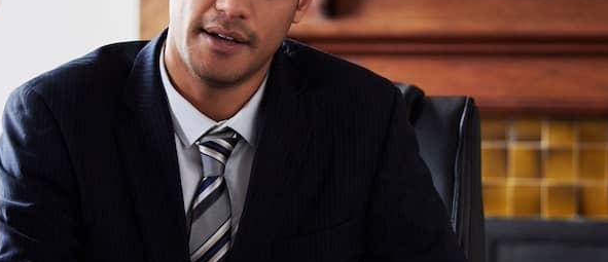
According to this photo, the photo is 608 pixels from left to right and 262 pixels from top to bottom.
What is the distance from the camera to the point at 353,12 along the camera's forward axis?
9.37 feet

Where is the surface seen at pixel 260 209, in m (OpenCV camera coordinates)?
(-0.05, 0.08, 1.35)

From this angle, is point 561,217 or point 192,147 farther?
point 561,217

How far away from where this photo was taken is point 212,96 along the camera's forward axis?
1.42 meters

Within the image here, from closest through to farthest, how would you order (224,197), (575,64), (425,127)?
(224,197)
(425,127)
(575,64)

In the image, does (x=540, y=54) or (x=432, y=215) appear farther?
(x=540, y=54)

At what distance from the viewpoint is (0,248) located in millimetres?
1265

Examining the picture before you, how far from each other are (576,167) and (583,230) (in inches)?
5.6

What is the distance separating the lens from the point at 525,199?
9.30ft

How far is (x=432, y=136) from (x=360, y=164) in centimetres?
25

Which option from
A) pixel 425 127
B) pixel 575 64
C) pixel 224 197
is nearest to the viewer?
pixel 224 197

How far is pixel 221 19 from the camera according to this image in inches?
53.7

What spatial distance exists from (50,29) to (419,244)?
6.10 ft

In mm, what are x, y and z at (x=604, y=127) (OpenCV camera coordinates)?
(677, -7, 2811)

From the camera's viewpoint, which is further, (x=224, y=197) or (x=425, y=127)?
(x=425, y=127)

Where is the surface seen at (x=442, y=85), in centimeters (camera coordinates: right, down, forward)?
(32, -10, 285)

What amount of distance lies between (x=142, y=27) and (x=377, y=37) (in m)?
0.57

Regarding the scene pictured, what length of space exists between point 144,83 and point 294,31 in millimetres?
1468

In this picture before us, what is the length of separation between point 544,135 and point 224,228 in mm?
1608

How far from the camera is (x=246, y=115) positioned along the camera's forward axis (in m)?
1.43

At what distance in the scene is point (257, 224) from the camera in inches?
52.7

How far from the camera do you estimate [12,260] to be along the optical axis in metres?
1.25

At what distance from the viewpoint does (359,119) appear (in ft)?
4.77
